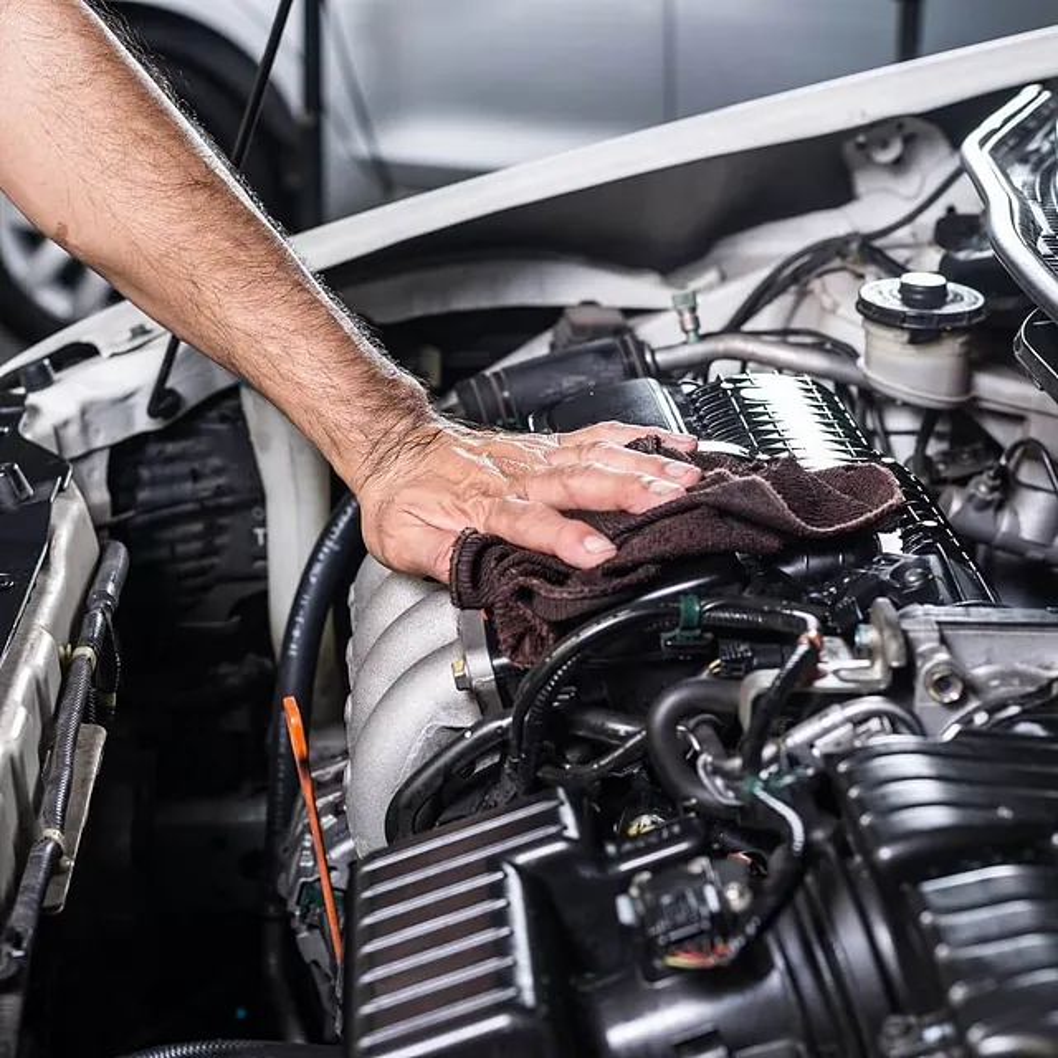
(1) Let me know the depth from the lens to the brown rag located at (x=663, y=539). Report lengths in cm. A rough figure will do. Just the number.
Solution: 95
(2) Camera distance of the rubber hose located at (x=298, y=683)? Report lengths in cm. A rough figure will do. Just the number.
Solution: 125
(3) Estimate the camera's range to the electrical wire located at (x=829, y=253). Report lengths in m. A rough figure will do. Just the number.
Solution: 1.33
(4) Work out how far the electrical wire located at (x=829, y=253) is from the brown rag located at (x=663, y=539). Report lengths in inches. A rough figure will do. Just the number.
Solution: 17
